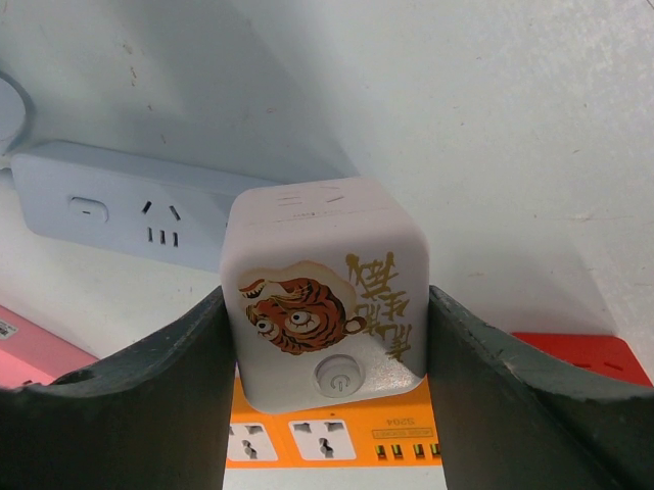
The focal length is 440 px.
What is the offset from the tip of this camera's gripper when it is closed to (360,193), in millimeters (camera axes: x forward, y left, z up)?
(-9, -8, 34)

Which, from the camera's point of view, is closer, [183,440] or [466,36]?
[183,440]

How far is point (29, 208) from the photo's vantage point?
21.6 centimetres

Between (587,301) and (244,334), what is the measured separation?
183mm

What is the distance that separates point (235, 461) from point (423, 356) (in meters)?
0.203

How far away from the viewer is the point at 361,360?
125mm

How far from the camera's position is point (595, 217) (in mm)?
197

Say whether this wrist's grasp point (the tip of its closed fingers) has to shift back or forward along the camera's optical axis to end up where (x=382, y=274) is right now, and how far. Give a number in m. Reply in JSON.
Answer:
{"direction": "back", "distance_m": 0.034}

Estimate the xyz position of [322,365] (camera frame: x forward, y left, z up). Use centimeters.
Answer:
(12.4, 0.1, -3.4)

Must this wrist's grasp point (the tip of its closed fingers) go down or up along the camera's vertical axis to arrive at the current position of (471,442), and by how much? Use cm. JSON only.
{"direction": "down", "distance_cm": 2.7}

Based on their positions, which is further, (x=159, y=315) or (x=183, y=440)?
(x=159, y=315)

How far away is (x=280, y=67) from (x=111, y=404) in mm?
162

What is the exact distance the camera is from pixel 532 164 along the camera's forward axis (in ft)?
0.627

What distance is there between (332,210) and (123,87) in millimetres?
139

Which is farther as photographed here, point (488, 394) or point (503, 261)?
point (503, 261)

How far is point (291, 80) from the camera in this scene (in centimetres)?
19.1

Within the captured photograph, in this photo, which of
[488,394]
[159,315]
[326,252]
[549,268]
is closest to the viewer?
[488,394]

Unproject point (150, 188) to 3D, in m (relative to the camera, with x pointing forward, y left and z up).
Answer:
(0.198, 0.079, 0.025)

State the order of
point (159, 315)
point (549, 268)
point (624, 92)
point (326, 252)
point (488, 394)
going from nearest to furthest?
point (488, 394) → point (326, 252) → point (624, 92) → point (549, 268) → point (159, 315)

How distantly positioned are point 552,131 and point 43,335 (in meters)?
0.320

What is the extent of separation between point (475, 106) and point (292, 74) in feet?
0.260

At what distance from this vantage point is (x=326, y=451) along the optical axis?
10.22 inches

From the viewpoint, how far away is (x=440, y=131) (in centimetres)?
19.1

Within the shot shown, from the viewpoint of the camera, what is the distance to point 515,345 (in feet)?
0.310

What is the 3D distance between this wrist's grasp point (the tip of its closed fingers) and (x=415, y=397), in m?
0.112

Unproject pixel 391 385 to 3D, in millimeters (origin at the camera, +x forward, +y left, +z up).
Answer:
(130, -19, -42)

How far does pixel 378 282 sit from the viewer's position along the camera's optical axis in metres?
0.116
